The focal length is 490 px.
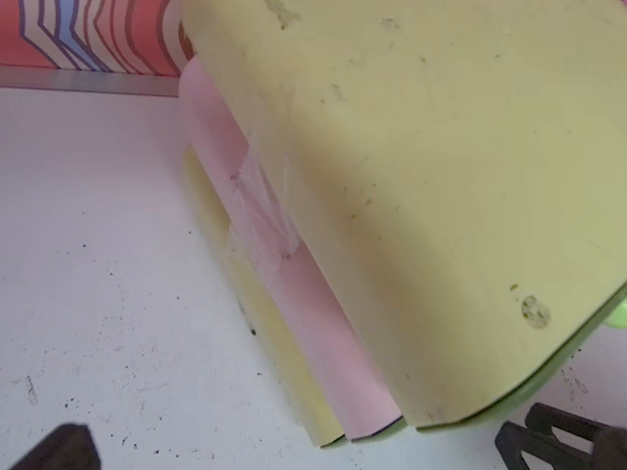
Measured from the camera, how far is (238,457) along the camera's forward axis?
330 mm

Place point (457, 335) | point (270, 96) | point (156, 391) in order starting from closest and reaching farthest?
point (457, 335) < point (270, 96) < point (156, 391)

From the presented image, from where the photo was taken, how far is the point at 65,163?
0.377 meters

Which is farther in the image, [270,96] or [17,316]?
[17,316]

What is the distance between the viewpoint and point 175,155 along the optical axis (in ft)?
1.302

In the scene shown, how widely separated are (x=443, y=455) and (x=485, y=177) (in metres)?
0.252

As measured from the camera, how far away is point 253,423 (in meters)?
0.338

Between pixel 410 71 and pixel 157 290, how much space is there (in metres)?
0.250

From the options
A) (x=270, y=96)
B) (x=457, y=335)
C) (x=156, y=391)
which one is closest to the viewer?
(x=457, y=335)

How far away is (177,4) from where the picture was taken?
1.245ft

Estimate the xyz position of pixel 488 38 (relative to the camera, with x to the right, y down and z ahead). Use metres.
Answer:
(0.071, -0.074, 0.187)

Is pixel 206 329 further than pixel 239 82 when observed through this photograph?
Yes

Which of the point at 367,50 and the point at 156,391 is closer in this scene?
the point at 367,50

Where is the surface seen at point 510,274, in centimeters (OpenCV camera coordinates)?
(6.1, 1.1, 15.0)

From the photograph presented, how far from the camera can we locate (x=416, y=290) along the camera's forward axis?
0.150 metres

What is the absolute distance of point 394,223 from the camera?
153mm

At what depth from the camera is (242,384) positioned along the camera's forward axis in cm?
34.6

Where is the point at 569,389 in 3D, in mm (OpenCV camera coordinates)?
(204, 113, 391)

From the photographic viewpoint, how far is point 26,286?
342 mm

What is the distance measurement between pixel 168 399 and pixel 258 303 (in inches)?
3.50

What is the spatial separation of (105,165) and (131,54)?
0.100 meters

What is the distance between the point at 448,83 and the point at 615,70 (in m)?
0.087

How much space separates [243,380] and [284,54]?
0.236 m
